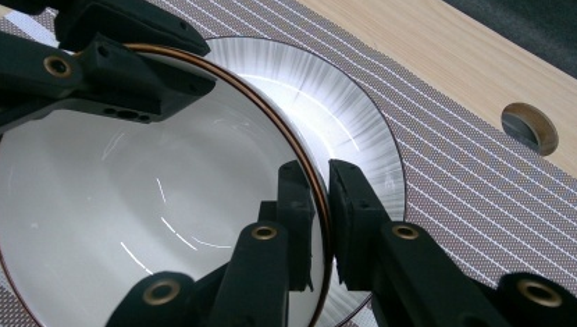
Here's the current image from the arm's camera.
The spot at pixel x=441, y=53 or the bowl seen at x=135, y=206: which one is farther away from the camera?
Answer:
The spot at pixel x=441, y=53, I'd say.
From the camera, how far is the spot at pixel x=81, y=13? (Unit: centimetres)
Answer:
About 8.4 centimetres.
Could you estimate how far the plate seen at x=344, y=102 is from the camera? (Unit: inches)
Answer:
I'd say 8.0 inches.
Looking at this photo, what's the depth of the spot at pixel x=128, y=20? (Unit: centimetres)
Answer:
That's 8.8 centimetres.
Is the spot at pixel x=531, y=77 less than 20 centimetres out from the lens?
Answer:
No.
